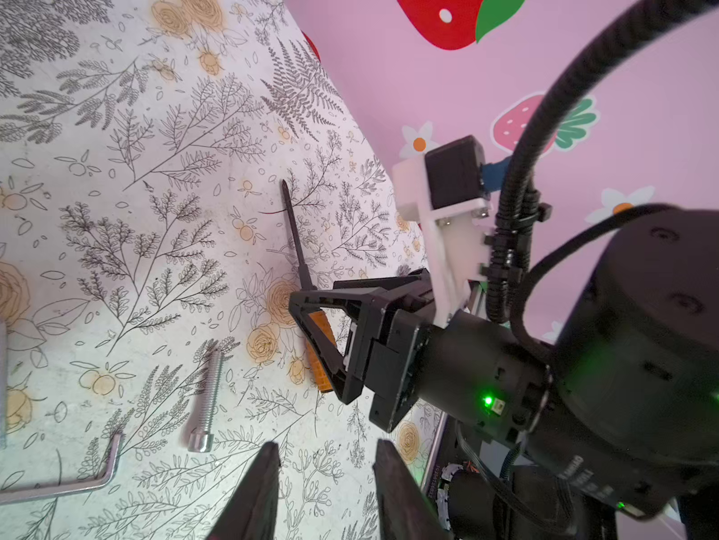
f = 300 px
I'd like to know which is nearer the camera: the spot at (x=159, y=114) or the spot at (x=485, y=420). Return JSON.

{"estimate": "spot at (x=485, y=420)"}

Need depth of the spot at (x=575, y=463) from the camera. Measure in cm. Return JSON.

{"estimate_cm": 14}

Okay, the spot at (x=200, y=335) versus the spot at (x=300, y=390): which one's closer to the camera? Return JSON.

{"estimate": "spot at (x=200, y=335)"}

How far does the camera sit from the spot at (x=148, y=88)? Measure in cm. Return JSON.

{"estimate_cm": 22}

Compute the depth of the spot at (x=29, y=122) in camera coordinates. Measure in cm. Return JSON.

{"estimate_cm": 16}

If I drew a straight line from the spot at (x=148, y=88) to the spot at (x=200, y=335), how long would it be? Measure in cm. Return JSON.

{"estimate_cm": 18}

